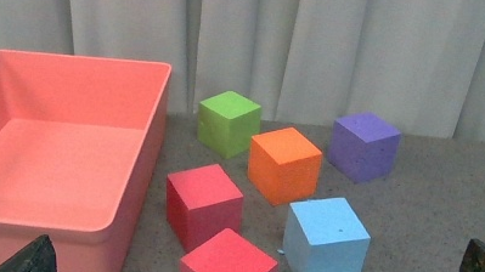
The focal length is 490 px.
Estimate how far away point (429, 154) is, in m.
0.679
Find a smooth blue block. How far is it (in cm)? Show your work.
Pixel: (325, 237)
Edges: (283, 248), (370, 238)
Size in pixels = √((370 - 283)² + (248 - 238)²) = 88 px
True size ≈ 8.5 cm
Depth = focal length · true size / size in pixels = 490 · 8.5 / 88 = 47.3 cm
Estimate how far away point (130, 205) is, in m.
0.453
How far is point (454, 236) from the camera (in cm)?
53.5
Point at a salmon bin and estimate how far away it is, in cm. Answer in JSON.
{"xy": [38, 143], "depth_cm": 64.1}
